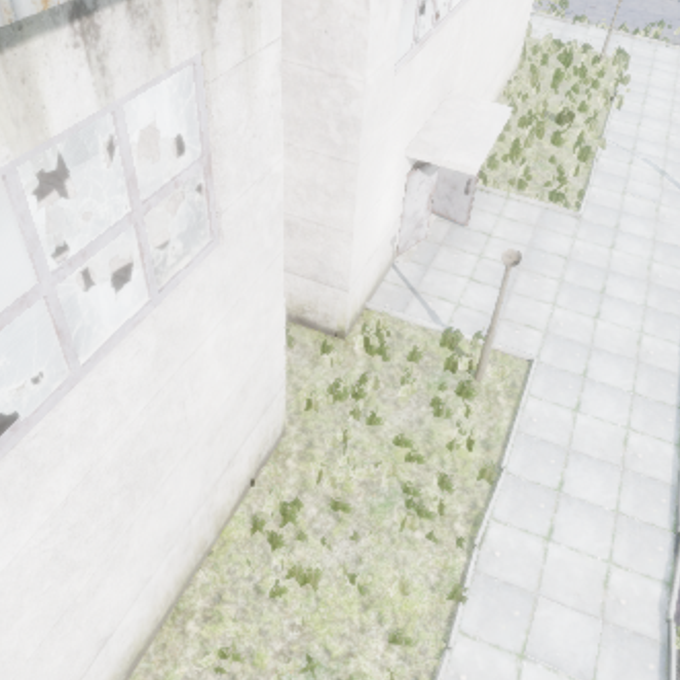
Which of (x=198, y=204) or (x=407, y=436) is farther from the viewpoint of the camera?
(x=407, y=436)

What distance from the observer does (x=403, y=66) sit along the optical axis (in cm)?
1132

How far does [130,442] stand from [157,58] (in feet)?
11.9

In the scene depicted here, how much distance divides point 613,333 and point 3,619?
12.3 meters

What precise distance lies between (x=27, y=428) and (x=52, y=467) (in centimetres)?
52

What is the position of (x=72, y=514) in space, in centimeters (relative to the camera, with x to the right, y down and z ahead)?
(-243, 162, 632)

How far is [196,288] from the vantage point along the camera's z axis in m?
7.11

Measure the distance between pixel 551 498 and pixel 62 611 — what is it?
7611mm

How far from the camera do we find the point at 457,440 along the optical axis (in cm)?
1126

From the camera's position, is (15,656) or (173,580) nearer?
(15,656)

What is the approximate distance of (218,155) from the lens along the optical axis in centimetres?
667

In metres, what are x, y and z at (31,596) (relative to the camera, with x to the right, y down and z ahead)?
(-2.72, 2.30, 6.13)

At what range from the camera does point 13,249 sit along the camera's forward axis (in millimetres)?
11146

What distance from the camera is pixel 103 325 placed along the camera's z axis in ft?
37.7

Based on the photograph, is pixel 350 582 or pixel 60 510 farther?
pixel 350 582

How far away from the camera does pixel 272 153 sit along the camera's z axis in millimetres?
7740

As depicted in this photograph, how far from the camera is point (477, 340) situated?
43.9 ft

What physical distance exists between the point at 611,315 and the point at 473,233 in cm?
405

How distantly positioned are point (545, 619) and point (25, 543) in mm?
7118

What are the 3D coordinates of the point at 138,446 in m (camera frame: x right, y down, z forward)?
(-2.05, 1.12, 7.05)

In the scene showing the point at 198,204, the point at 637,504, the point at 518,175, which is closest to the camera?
the point at 198,204

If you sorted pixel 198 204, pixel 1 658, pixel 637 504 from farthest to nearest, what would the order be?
pixel 637 504
pixel 198 204
pixel 1 658

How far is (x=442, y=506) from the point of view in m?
10.4
